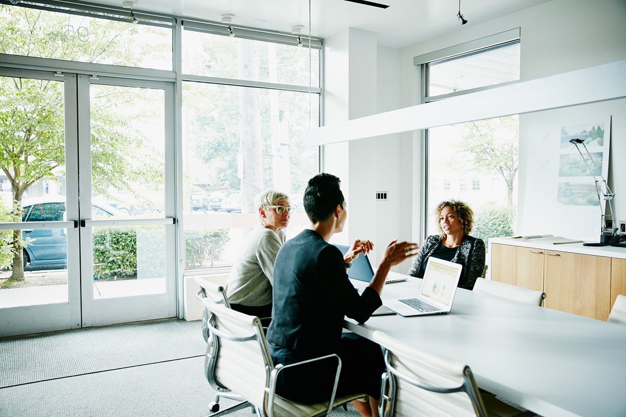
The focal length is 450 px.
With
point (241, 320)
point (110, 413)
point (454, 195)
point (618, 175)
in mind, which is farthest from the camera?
point (454, 195)

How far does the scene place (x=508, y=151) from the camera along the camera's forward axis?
15.8 ft

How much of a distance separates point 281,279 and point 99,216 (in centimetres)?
315

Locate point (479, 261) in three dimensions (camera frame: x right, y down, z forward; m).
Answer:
(1.19, 0.38, 3.23)

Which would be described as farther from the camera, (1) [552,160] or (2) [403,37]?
(2) [403,37]

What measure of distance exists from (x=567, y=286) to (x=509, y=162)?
1.59m

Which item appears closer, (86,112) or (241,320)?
(241,320)

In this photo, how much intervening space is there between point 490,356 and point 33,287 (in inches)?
163

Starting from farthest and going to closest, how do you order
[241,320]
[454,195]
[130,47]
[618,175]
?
[454,195] → [130,47] → [618,175] → [241,320]

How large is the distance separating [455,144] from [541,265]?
201cm

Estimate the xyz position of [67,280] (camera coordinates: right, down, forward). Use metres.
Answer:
(-2.36, 0.69, 4.33)

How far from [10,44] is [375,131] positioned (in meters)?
3.58

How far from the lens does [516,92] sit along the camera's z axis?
179cm

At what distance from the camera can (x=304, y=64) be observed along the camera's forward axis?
544 centimetres

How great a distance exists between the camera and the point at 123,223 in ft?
14.9

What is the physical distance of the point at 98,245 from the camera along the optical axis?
4.47m

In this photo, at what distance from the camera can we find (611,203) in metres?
3.87

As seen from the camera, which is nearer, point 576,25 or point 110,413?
point 110,413

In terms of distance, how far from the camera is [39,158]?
4.21 metres

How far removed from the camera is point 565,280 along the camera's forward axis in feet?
12.2

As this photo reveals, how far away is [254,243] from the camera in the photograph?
2.66 metres

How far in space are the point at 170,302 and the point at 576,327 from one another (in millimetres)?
3857

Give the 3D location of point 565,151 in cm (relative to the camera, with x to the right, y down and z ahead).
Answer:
(232, -53, 415)
